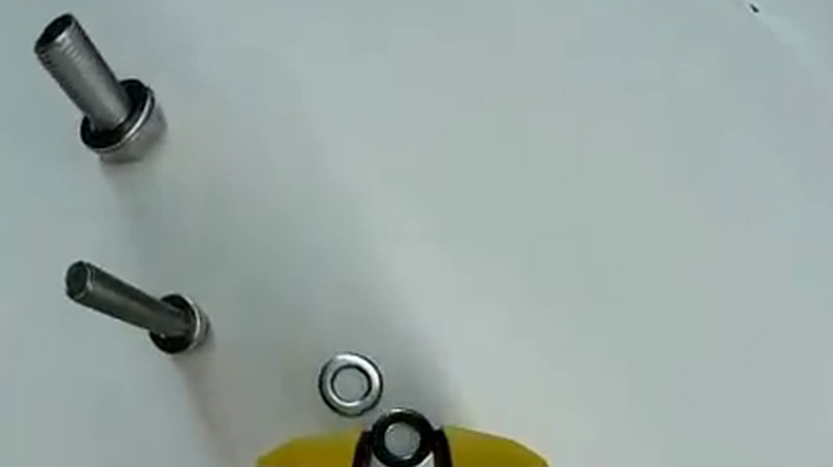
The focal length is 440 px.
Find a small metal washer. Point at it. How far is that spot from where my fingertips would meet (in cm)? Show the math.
Where the fingertips would meet: pixel (418, 419), depth ≈ 12.8 cm
Small metal washer: pixel (348, 361), depth ≈ 13.1 cm
Forward = object depth − fingertip depth = 13.1 − 12.8 = 0.3 cm
Right of the fingertips ≈ -2.2 cm
Down from the fingertips ≈ -1.9 cm
Straight-line distance = √(forward² + right² + down²) = √(0.3² + (-2.2)² + (-1.9)²) = 2.9 cm
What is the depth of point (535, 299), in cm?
13.8
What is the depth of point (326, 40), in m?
0.18
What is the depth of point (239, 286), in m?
0.14
